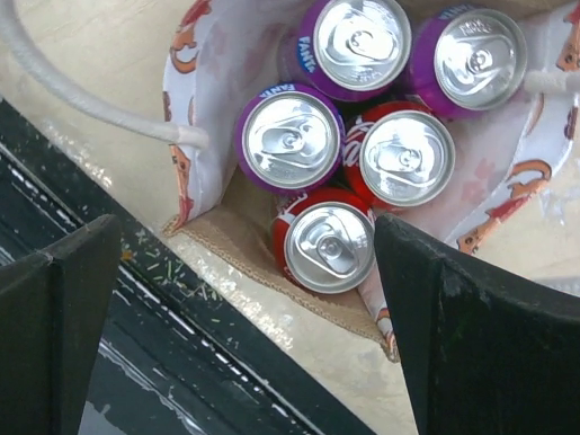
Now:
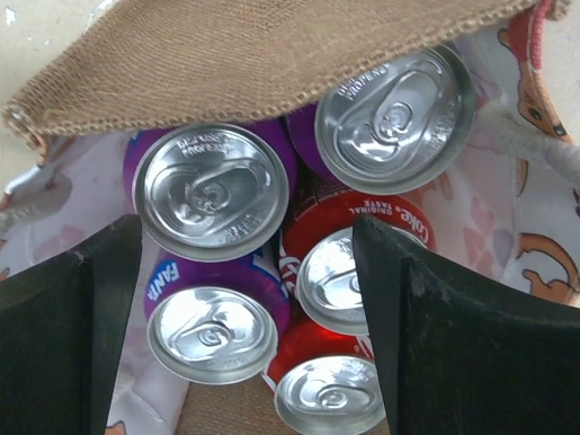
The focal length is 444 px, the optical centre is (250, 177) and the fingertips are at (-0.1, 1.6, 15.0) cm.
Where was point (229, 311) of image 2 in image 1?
[313, 127]
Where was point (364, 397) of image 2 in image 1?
[350, 260]
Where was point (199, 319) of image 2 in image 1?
[292, 121]
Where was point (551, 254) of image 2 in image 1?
[534, 168]
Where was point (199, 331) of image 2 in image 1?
[286, 131]
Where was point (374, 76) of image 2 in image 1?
[481, 28]
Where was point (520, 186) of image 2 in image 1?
[530, 127]
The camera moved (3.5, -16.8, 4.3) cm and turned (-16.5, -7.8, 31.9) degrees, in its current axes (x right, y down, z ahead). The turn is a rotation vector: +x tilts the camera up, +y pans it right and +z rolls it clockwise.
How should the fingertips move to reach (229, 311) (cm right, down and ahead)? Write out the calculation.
Same point in image 1: (313, 127)
Lens distortion: small
With the camera's turn undone = (313, 127) rotated by (16.5, 7.8, -31.9) degrees = (304, -55)
Parallax in y = -55 − 311 = -366 px
Pixels from centre = -55 − 177 = -232 px
Depth = (focal length × move down − pixels from centre × move ahead) / parallax = (444 × (-16.8) − (-232) × 4.3) / (-366) = (-7459.2 − (-997.6)) / (-366) = -6461.6 / (-366) = 17.7 cm
Right of the camera = (x − centre x) × depth / focal length = (229 − 250) × 17.7 / 444 = -0.8 cm
Down from the camera = (y − centre y) × depth / focal length = (311 − 177) × 17.7 / 444 = 5.3 cm
Offset = (right, down, depth) − fingertips = (-0.8, 5.3, 17.7) − (-0.1, 1.6, 15.0) = (-0.7, 3.7, 2.7) cm
Is that point where the fingertips would close? no
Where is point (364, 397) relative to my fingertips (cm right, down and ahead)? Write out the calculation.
Same point in image 1: (350, 260)
Lens distortion: small
With the camera's turn undone = (350, 260) rotated by (16.5, 7.8, -31.9) degrees = (409, 52)
Parallax in y = 52 − 397 = -345 px
Pixels from centre = 52 − 177 = -125 px
Depth = (focal length × move down − pixels from centre × move ahead) / parallax = (444 × (-16.8) − (-125) × 4.3) / (-345) = (-7459.2 − (-537.5)) / (-345) = -6921.7 / (-345) = 20.1 cm
Right of the camera = (x − centre x) × depth / focal length = (364 − 250) × 20.1 / 444 = 5.2 cm
Down from the camera = (y − centre y) × depth / focal length = (397 − 177) × 20.1 / 444 = 10.0 cm
Offset = (right, down, depth) − fingertips = (5.2, 10.0, 20.1) − (-0.1, 1.6, 15.0) = (5.3, 8.4, 5.1) cm
Is that point where the fingertips would close? no
